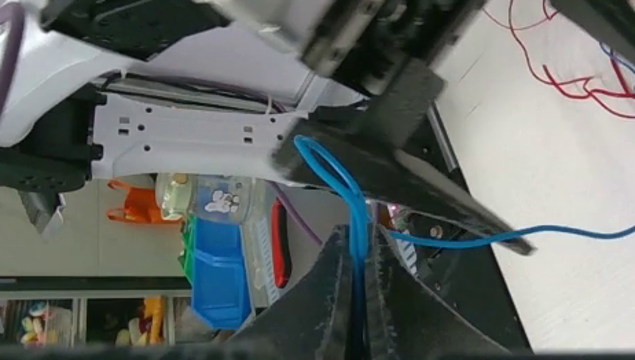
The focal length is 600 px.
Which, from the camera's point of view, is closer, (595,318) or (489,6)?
(595,318)

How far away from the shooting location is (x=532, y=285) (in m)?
0.497

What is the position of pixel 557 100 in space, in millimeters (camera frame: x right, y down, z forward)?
(206, -68, 490)

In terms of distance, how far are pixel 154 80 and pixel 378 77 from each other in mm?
708

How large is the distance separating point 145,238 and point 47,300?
497 millimetres

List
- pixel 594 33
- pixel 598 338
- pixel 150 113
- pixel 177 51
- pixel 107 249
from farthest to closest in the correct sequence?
pixel 107 249 → pixel 177 51 → pixel 150 113 → pixel 598 338 → pixel 594 33

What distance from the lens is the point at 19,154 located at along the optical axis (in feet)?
1.518

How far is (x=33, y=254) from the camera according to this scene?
2750mm

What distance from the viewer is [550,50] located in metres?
0.501

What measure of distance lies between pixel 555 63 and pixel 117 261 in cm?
270.7

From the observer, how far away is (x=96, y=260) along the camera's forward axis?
2858mm

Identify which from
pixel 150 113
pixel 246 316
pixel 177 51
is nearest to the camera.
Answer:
pixel 150 113

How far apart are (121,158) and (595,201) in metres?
0.386

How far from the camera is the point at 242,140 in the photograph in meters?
0.560

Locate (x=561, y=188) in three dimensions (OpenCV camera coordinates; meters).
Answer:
(0.203, 0.007, 0.479)

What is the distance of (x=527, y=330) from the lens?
49.9 centimetres

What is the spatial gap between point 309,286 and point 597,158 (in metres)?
0.413

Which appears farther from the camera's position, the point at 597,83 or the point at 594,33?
the point at 597,83

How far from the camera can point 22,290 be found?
2.707 m

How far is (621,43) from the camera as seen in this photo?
22.8 centimetres

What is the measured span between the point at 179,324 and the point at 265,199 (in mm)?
2099

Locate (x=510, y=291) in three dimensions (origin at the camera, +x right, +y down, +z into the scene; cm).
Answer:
(17.3, 10.0, 52.0)
